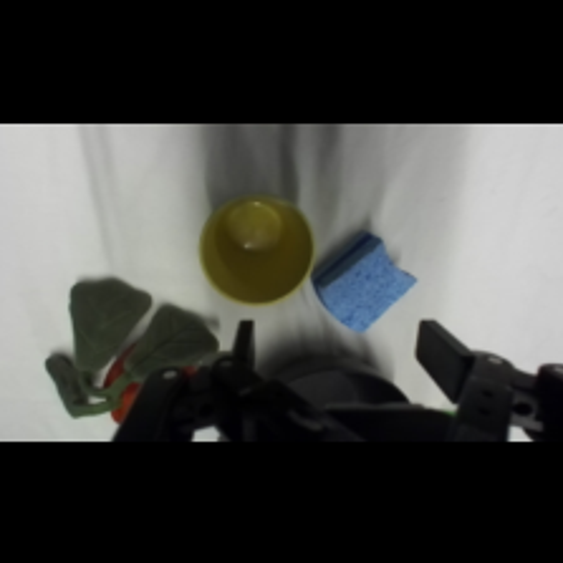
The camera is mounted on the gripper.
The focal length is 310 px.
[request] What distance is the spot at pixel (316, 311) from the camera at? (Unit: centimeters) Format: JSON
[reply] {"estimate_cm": 31.6}
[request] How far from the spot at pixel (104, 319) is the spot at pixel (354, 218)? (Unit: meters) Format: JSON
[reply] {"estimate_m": 0.244}
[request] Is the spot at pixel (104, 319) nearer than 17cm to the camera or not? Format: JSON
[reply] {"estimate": false}
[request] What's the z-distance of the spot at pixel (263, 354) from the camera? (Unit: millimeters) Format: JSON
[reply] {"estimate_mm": 326}
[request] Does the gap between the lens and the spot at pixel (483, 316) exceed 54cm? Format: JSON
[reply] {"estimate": false}
